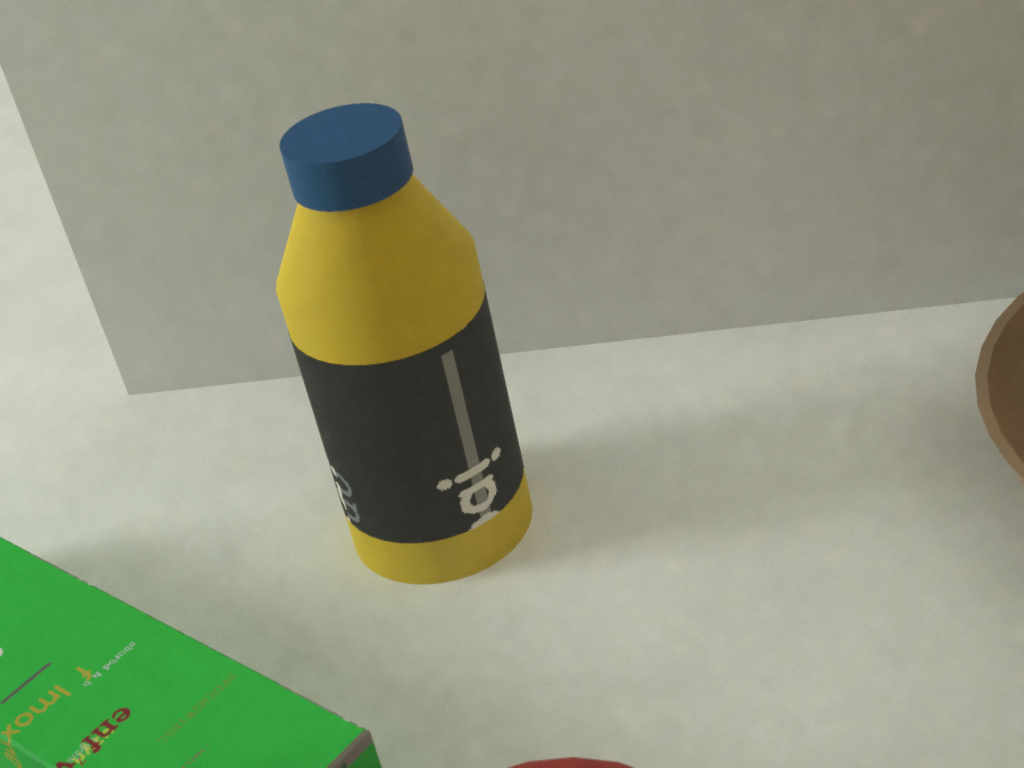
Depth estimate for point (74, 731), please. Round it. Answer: 36 cm
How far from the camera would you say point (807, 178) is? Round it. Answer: 48 cm
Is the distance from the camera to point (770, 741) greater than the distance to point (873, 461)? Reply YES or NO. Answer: NO
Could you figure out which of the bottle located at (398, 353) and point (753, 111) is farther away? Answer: point (753, 111)
